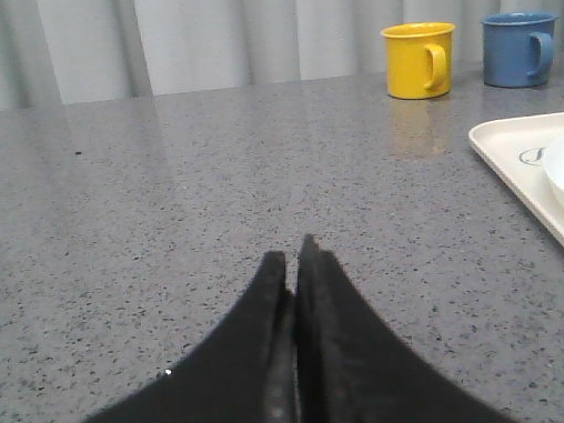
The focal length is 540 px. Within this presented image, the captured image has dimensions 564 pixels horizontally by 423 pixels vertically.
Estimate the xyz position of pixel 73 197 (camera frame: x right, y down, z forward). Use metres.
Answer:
(-0.161, -0.012, 0.430)

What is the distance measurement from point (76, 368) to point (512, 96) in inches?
18.55

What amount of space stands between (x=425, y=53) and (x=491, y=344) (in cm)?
37.9

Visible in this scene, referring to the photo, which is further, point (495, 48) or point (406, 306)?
point (495, 48)

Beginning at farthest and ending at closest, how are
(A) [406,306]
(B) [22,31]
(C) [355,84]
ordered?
1. (B) [22,31]
2. (C) [355,84]
3. (A) [406,306]

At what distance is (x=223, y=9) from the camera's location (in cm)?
66.6

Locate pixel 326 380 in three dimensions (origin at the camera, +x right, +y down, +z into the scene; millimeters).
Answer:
(6, 23, 78)

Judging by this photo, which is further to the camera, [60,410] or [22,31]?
[22,31]

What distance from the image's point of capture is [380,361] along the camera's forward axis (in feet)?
0.250

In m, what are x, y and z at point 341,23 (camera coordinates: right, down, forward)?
(0.076, -0.240, 0.678)

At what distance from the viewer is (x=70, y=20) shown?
2.203ft

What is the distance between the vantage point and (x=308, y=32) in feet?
2.241

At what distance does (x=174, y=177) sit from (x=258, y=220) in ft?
0.387

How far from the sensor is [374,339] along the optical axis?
8.3 centimetres

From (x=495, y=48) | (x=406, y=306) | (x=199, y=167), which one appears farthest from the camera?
(x=495, y=48)

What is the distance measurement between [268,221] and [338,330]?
0.880 ft

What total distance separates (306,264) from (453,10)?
65.3cm

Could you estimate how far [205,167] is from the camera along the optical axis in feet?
1.497

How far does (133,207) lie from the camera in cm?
39.8

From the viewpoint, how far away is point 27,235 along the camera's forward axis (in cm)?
37.8

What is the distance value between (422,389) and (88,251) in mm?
308

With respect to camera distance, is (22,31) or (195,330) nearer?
(195,330)

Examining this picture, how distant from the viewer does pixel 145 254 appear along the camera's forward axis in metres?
0.332
